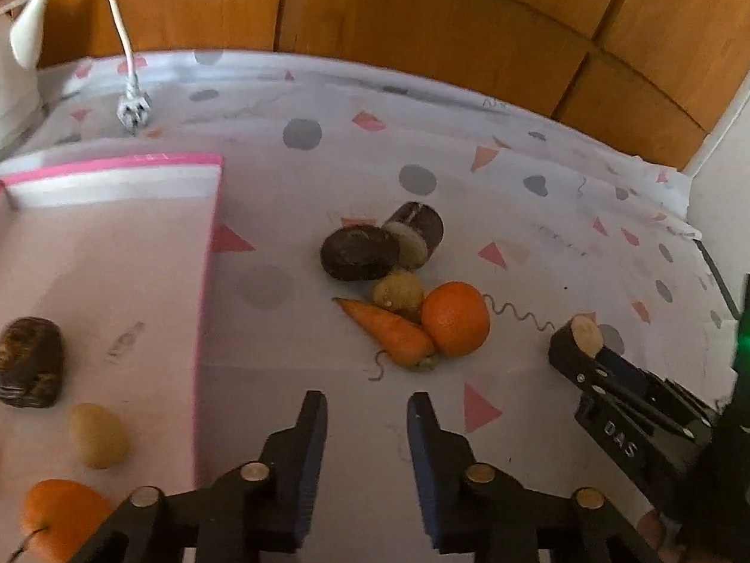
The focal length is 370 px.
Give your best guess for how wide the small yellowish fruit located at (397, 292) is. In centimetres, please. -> Close to 2.5cm.
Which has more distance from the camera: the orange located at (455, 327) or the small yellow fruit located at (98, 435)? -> The orange, I'd say.
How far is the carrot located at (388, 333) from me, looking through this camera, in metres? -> Roughly 0.180m.
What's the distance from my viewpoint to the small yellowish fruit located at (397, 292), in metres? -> Roughly 0.189m.
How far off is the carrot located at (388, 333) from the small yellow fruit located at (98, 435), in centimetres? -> roughly 14.0cm
